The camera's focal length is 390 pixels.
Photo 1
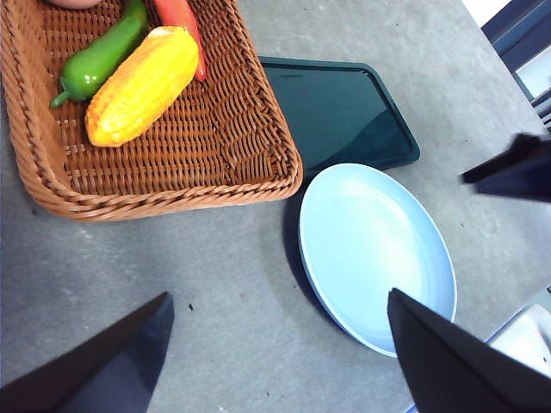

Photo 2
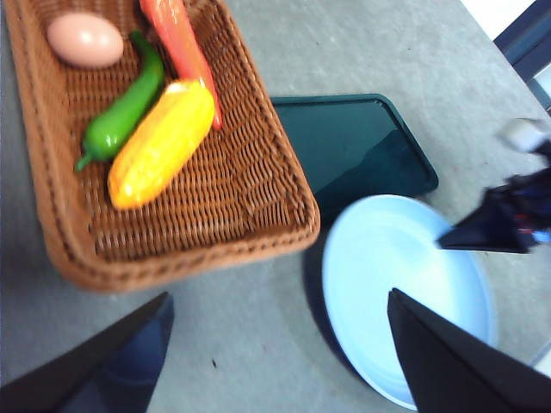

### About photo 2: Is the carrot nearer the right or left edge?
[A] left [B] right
A

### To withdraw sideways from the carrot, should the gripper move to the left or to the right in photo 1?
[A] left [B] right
B

